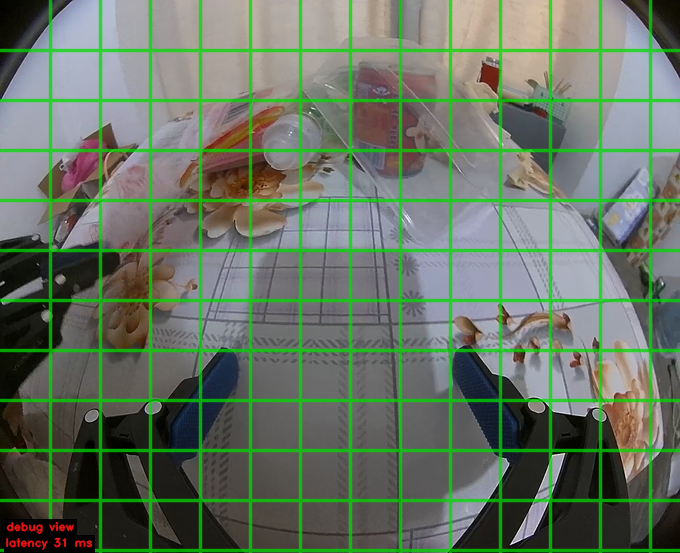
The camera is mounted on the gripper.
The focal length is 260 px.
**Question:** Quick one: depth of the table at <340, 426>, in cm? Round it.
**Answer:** 10

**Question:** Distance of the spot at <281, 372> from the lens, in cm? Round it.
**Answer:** 11

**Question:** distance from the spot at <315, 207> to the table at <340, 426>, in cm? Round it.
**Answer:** 14

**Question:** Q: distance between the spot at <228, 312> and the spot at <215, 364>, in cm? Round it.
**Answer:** 5

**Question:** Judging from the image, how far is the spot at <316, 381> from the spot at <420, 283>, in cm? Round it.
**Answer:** 8

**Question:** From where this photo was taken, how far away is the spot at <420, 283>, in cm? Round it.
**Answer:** 14

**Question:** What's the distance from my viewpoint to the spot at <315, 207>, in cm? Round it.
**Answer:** 18

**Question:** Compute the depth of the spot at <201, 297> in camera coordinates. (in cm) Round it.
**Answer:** 14

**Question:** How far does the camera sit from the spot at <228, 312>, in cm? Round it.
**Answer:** 13

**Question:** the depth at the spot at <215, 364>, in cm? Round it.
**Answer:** 9

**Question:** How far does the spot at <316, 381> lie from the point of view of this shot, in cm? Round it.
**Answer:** 11

